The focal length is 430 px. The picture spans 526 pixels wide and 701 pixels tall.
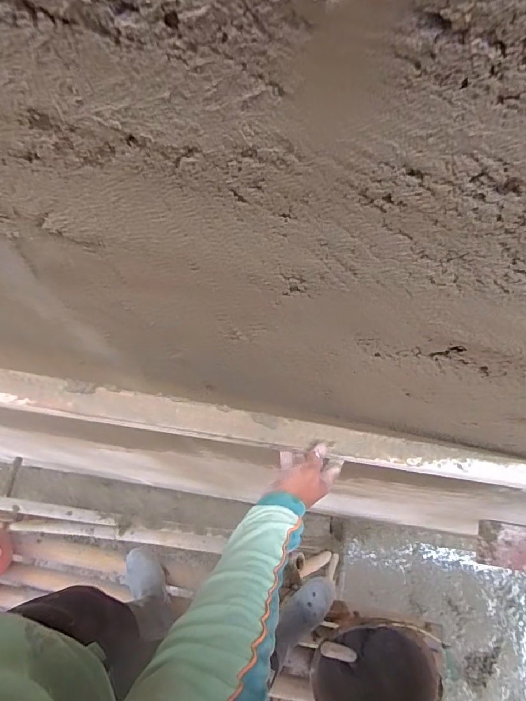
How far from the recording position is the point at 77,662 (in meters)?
0.391

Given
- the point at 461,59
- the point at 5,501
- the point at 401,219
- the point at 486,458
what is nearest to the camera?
the point at 461,59

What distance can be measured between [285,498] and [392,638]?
78.7 centimetres

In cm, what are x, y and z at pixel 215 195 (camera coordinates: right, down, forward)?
(-2.6, -8.7, 27.0)

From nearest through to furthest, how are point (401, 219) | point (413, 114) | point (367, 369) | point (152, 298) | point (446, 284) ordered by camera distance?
point (413, 114) → point (401, 219) → point (446, 284) → point (152, 298) → point (367, 369)

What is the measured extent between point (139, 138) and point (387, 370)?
0.311 metres

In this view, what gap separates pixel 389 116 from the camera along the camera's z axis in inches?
7.95

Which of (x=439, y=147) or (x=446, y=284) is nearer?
(x=439, y=147)

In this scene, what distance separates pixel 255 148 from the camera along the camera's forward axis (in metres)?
0.232

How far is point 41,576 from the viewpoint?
1.245 metres

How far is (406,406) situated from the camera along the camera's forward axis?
554 mm

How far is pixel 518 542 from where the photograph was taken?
5.602 feet

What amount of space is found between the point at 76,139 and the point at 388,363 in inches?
12.41

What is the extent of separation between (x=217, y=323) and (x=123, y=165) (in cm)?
18.4

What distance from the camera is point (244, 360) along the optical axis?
20.01 inches

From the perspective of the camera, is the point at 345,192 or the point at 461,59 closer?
the point at 461,59

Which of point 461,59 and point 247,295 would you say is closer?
point 461,59

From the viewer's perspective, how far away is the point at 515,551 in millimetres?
1696

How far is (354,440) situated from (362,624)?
0.643 meters

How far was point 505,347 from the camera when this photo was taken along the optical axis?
35.9 centimetres

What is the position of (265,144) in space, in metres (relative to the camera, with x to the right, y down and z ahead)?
(0.003, -0.099, 0.229)

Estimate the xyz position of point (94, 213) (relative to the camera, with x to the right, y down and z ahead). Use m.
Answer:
(-0.109, -0.087, 0.308)

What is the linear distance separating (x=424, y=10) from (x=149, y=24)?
4.13 inches
